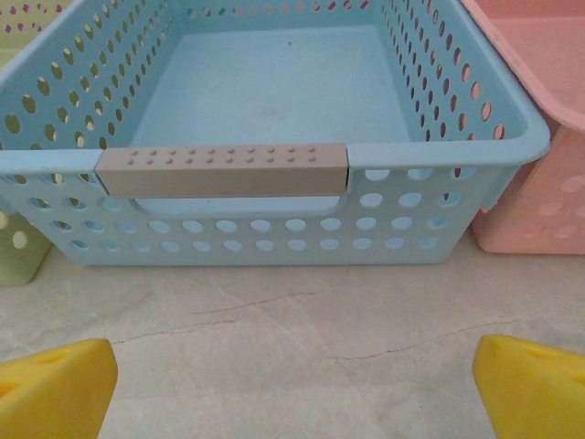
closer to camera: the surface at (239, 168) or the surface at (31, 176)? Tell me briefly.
Closer: the surface at (239, 168)
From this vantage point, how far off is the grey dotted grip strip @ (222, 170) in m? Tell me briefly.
It's about 0.110 m away.
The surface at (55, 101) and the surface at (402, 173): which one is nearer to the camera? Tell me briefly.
Going with the surface at (402, 173).
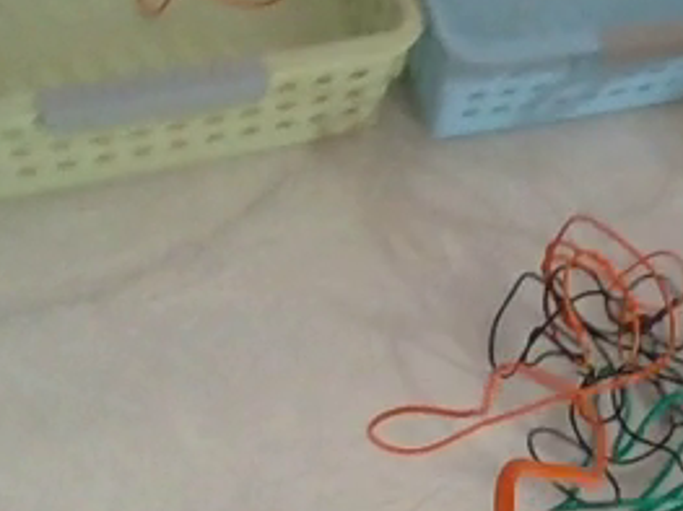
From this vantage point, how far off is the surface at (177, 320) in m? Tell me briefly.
It's about 0.426 m away.
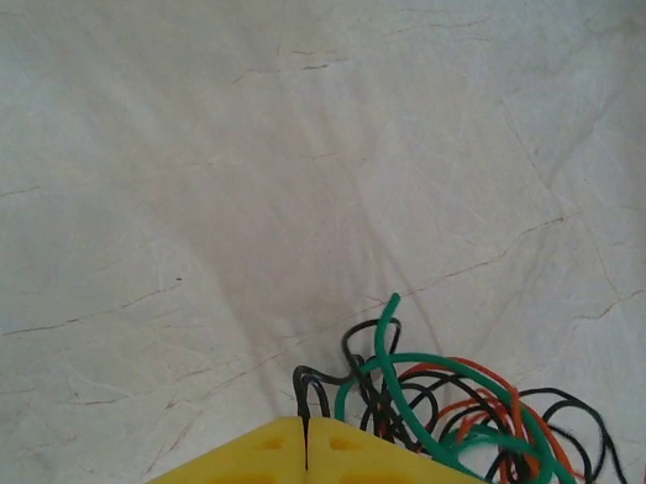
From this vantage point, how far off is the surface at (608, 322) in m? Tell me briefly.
It's about 0.228 m away.
